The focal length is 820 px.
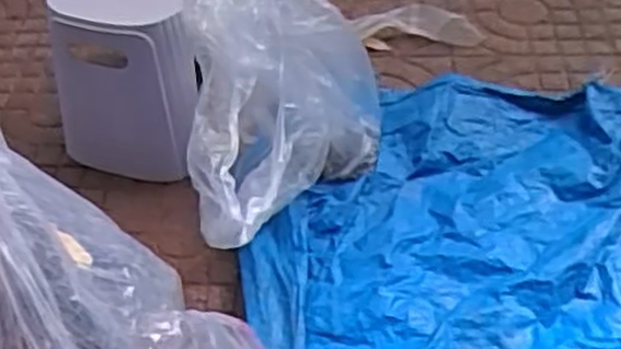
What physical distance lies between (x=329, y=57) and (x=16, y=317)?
55.1 centimetres

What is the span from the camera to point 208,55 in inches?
37.58

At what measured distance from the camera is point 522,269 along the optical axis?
101.9cm

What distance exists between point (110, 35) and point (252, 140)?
0.727 ft

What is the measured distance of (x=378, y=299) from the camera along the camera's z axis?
99.6 cm

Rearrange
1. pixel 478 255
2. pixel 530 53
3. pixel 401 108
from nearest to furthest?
pixel 478 255, pixel 401 108, pixel 530 53

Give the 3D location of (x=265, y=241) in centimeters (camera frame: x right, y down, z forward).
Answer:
(-5.5, 8.2, 101.3)

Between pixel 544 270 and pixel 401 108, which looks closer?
pixel 544 270

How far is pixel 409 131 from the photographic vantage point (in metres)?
1.16

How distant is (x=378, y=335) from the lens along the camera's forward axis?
0.97m

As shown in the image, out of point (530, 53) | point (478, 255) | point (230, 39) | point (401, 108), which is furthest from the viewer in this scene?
point (530, 53)

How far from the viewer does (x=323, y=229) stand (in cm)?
107.1

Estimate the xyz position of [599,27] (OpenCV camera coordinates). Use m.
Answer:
(0.469, -0.239, 1.371)

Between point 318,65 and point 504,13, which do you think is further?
point 504,13

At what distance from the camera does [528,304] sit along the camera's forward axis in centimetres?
98.6

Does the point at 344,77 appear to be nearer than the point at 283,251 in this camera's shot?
No

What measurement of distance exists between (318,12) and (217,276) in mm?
350

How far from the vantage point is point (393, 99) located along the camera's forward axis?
1.24 m

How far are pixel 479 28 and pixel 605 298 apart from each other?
526 mm

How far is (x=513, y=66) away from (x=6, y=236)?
87.8 cm

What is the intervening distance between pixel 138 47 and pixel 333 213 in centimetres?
33.0

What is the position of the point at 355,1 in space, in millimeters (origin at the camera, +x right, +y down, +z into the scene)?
(79, -305, 1456)

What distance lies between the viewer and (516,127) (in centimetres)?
118.2
